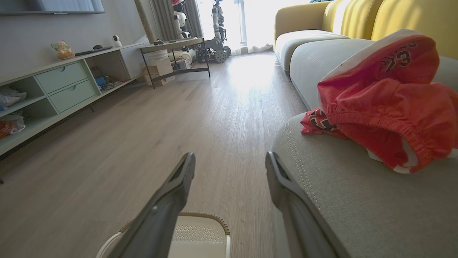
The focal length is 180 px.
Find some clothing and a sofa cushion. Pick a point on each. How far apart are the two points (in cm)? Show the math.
Clothing: pixel (391, 109), depth ~ 20.8 cm
Sofa cushion: pixel (388, 210), depth ~ 20.6 cm
Offset in the image plane ~ 12.1 cm
Depth offset = 20.8 - 20.6 = 0.2 cm
Straight-line distance = sqrt(offset in the image plane**2 + depth offset**2) = sqrt(12.1**2 + 0.2**2) = 12.1 cm
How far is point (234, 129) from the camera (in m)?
1.131
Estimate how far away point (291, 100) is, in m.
1.375
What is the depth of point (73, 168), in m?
1.018
